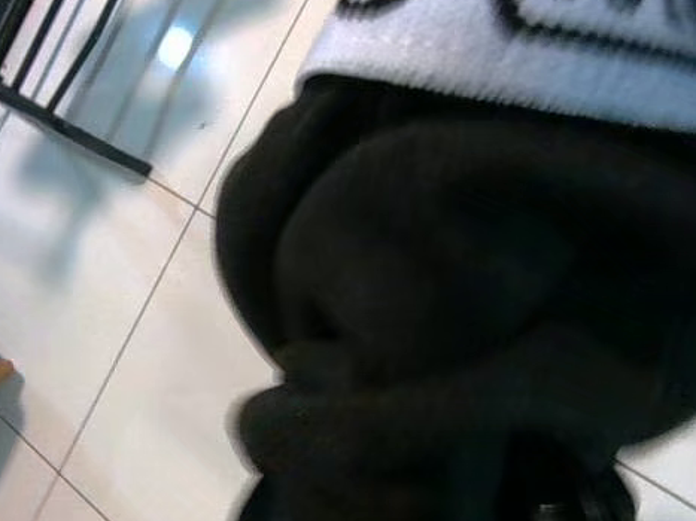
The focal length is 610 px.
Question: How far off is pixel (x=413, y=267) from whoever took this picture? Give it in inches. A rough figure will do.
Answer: 3 in

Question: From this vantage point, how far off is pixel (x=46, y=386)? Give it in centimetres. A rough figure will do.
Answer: 106 cm

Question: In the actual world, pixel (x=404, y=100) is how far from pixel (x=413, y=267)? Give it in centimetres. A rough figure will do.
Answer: 2 cm

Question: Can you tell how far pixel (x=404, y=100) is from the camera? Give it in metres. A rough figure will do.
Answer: 0.07 m

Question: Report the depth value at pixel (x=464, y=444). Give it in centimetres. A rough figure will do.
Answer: 7 cm

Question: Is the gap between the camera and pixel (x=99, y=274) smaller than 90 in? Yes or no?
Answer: yes

